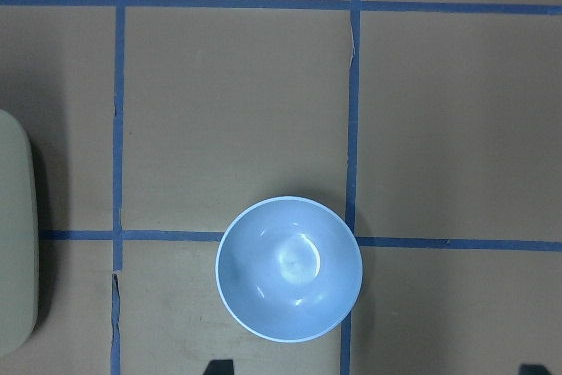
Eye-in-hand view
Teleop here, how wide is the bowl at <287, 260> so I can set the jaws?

138mm

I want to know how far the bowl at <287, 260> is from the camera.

485mm

